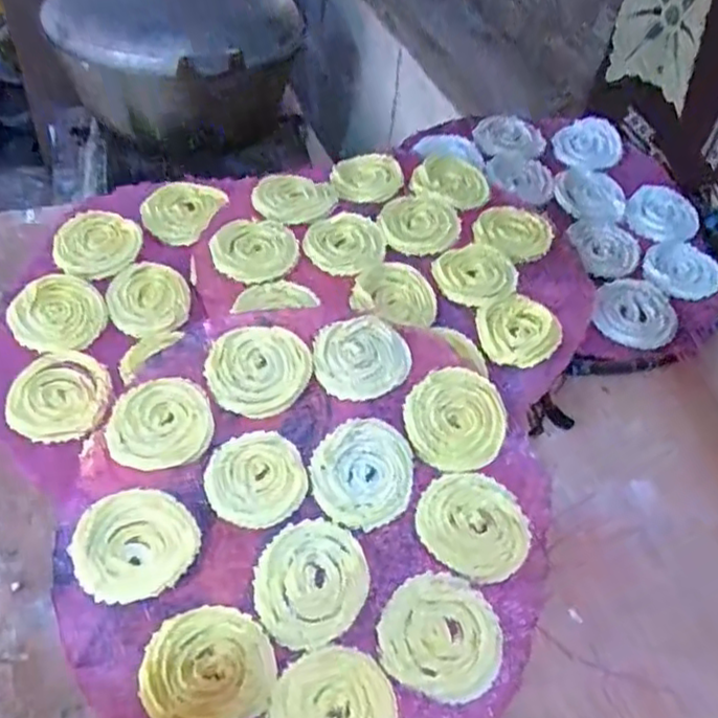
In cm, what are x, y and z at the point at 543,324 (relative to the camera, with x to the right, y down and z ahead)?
(15.6, -2.9, 60.3)

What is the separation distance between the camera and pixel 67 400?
0.54 metres

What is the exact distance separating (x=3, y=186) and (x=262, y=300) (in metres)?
1.85

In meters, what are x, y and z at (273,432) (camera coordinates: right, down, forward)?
(-0.063, 0.054, 0.527)

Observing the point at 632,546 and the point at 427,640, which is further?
the point at 632,546

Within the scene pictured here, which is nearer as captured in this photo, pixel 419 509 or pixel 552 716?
pixel 552 716

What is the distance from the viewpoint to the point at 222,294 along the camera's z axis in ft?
2.04

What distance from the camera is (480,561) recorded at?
0.49 metres

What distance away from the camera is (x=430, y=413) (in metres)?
0.55

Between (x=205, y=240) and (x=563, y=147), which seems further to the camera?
(x=563, y=147)

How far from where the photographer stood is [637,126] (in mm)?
804

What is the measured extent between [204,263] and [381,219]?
0.584 ft

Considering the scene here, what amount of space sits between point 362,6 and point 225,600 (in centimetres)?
144.0

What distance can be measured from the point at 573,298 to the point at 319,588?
34.6 cm

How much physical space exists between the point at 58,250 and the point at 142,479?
246 mm

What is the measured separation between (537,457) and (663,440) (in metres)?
0.11

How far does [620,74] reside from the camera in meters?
0.78

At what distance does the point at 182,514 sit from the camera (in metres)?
0.49

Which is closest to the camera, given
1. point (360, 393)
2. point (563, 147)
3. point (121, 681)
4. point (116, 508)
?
point (121, 681)

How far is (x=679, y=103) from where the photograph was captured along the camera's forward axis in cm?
75.5

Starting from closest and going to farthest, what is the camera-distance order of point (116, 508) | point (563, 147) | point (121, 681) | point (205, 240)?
point (121, 681)
point (116, 508)
point (205, 240)
point (563, 147)

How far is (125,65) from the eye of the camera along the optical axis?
110.9 centimetres

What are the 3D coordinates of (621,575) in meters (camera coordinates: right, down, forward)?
(0.184, 0.151, 0.500)
